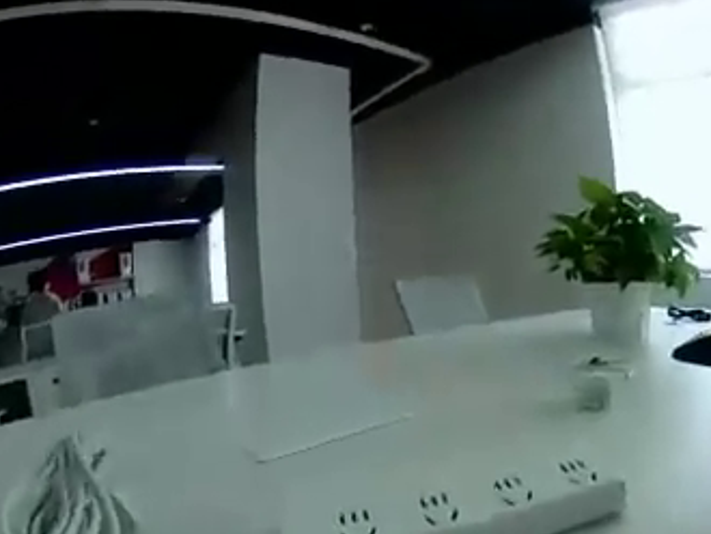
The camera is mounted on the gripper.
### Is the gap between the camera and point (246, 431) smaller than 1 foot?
no

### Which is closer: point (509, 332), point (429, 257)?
point (509, 332)

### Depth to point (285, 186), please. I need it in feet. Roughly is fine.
approximately 10 feet

